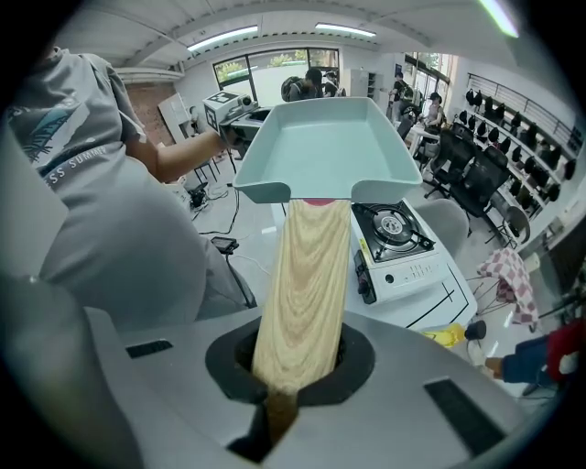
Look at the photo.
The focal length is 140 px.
Need to know if the surface at (398, 264) is further from the camera than the surface at (172, 190).

no

Does the surface at (230, 234) lie beyond 3 meters of the camera?

no

Distance of the surface at (231, 117) from the lens in metres?

0.21 meters

How far back from the lens is the surface at (221, 190) in metres?

2.19 meters

Of the surface at (182, 190) and the surface at (360, 276), which is a longer way from the camera?

the surface at (182, 190)

What distance is there between the surface at (221, 190) and the surface at (172, 190) in metres?

0.79 meters

